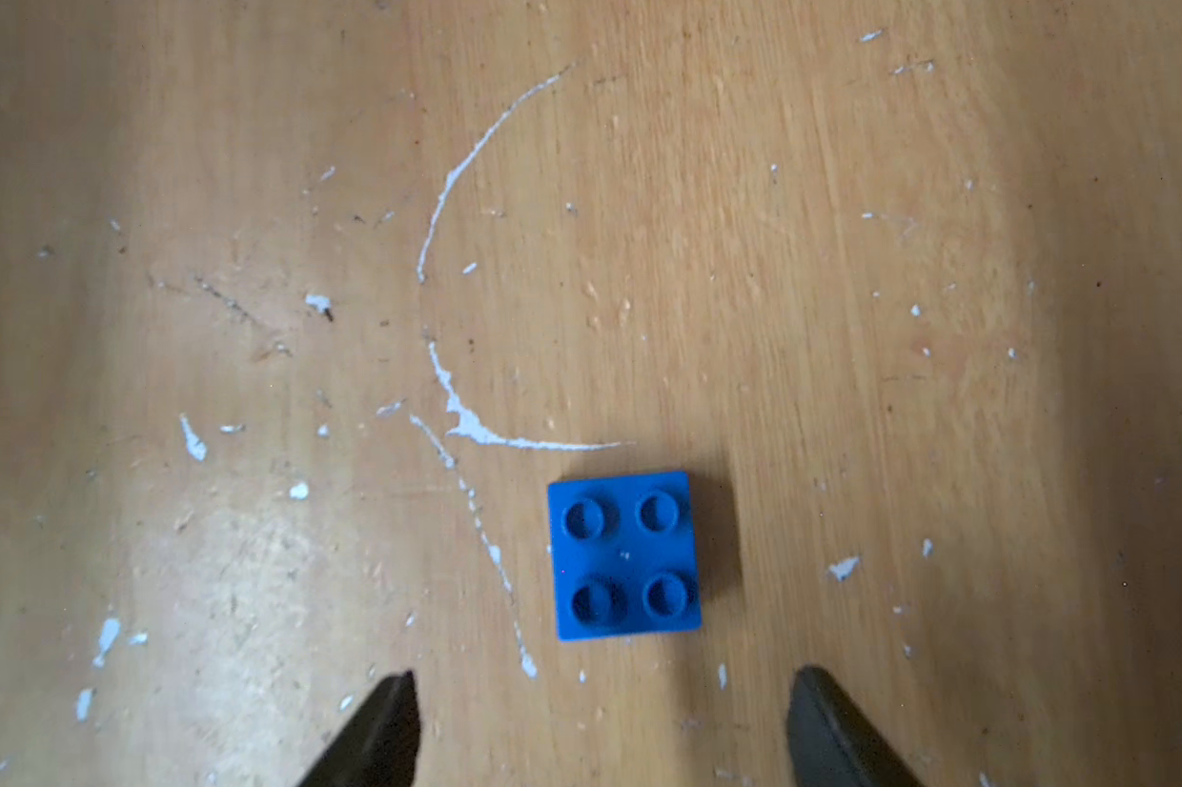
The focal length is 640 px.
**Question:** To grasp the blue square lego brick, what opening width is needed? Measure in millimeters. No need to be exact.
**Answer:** 31 mm, roughly.

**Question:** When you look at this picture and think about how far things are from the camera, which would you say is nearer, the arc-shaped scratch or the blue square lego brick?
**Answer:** Pretty sure it's the blue square lego brick.

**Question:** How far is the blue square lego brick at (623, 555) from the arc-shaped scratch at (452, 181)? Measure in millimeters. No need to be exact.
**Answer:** Just about 100 mm.

